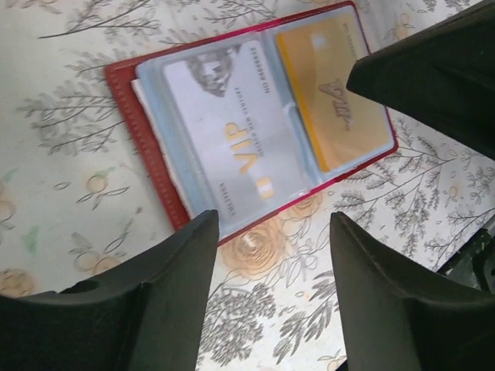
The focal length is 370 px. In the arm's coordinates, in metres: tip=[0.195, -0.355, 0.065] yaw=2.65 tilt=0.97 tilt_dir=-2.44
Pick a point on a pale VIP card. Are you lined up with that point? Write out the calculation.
Pale VIP card: pixel (221, 83)
Where the gripper would land if lowered straight down: (233, 207)
Offset right in the image ≈ -0.008 m
Offset up in the image ≈ 0.064 m
Image right, in the arm's axes = (cos(yaw), sin(yaw)) = (cos(2.65), sin(2.65)) = (-0.882, 0.472)
Image up, in the arm's axes = (-sin(yaw), cos(yaw)) = (-0.472, -0.882)
Move = offset right × image right + offset up × image up = -0.008 × (-0.882, 0.472) + 0.064 × (-0.472, -0.882) = (-0.023, -0.060) m
New position = tip + move = (0.195, -0.355) + (-0.023, -0.060) = (0.172, -0.415) m
Distance to move = √((-0.023)² + (-0.060)²) = 0.064 m
Lined up (within 0.02 m)? 0.064 ≥ 0.02, so no
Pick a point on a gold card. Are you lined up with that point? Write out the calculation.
Gold card: pixel (321, 47)
Where the gripper would land if lowered straight down: (233, 207)
Offset right in the image ≈ 0.055 m
Offset up in the image ≈ 0.094 m
Image right, in the arm's axes = (cos(yaw), sin(yaw)) = (cos(2.65), sin(2.65)) = (-0.882, 0.472)
Image up, in the arm's axes = (-sin(yaw), cos(yaw)) = (-0.472, -0.882)
Move = offset right × image right + offset up × image up = 0.055 × (-0.882, 0.472) + 0.094 × (-0.472, -0.882) = (-0.093, -0.057) m
New position = tip + move = (0.195, -0.355) + (-0.093, -0.057) = (0.102, -0.412) m
Distance to move = √((-0.093)² + (-0.057)²) = 0.109 m
Lined up (within 0.02 m)? 0.109 ≥ 0.02, so no
